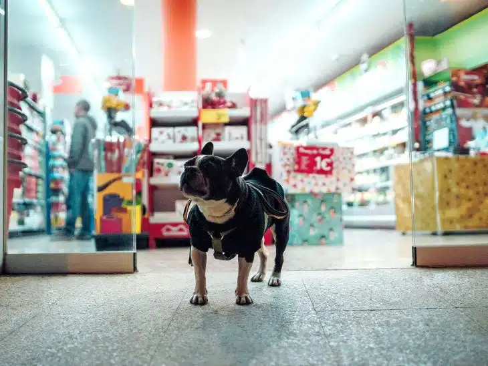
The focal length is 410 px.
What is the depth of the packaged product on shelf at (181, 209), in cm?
443.8
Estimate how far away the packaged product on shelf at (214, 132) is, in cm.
455.1
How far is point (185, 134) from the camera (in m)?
4.535
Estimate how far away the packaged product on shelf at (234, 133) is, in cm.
448.0
